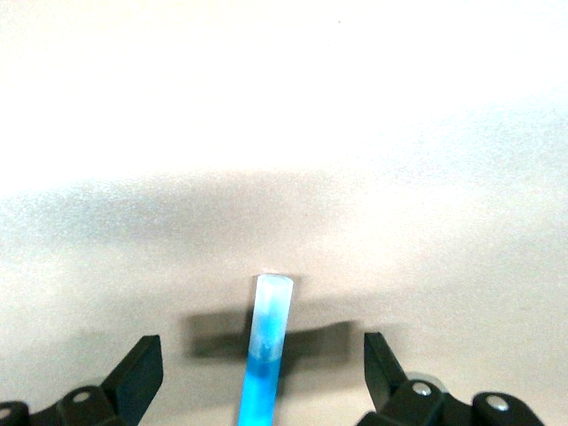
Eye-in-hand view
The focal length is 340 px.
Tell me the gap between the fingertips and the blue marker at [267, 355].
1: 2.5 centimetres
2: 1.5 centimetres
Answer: 2
